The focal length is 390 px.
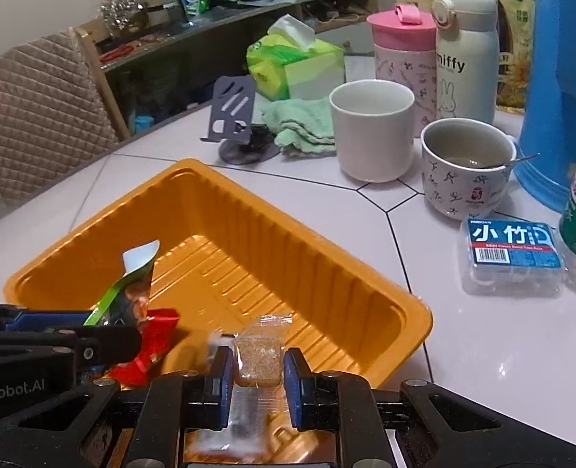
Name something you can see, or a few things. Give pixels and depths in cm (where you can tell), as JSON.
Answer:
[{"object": "clear wrapped snack", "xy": [259, 362]}, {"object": "orange tray", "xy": [300, 222]}, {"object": "white cup", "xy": [370, 129], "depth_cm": 33.8}, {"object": "patterned mug", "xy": [463, 175], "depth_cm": 28.4}, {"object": "small box", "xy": [512, 253], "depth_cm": 26.2}, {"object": "pale table", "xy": [491, 346], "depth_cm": 24.5}]

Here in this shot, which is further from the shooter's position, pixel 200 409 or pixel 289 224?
pixel 289 224

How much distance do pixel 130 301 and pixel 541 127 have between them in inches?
14.83

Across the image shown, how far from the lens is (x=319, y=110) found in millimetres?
472

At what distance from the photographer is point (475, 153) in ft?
1.100

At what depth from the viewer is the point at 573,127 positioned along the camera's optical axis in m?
0.265

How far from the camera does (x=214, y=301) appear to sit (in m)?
0.314

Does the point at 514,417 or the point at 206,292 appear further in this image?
the point at 206,292

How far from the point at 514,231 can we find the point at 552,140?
0.367 feet

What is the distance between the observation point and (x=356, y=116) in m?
0.334

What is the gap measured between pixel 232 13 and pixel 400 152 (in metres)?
0.840

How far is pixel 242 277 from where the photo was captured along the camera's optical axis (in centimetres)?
32.7

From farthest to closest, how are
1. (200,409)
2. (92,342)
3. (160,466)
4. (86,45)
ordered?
1. (86,45)
2. (92,342)
3. (200,409)
4. (160,466)

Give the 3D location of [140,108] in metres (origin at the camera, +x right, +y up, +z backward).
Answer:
(-0.468, 0.415, -1.147)

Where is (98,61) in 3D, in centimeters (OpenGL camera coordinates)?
(-45.3, 43.4, -80.4)

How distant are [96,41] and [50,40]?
0.182 meters

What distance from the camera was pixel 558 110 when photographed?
27.4 centimetres

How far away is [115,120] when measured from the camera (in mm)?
1008
